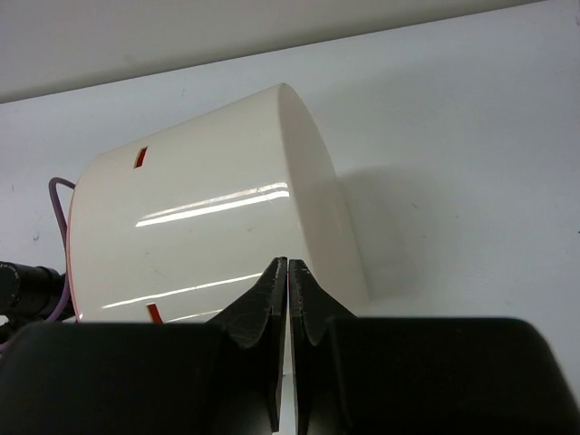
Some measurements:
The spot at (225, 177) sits 21.7 centimetres from the camera.
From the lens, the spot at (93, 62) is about 60.1 centimetres away.
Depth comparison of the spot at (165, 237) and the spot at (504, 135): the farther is the spot at (504, 135).
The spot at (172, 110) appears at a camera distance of 57.9 centimetres.
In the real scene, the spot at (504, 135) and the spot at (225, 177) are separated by 34.2 centimetres, point to point.
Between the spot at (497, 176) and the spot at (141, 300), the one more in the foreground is the spot at (141, 300).
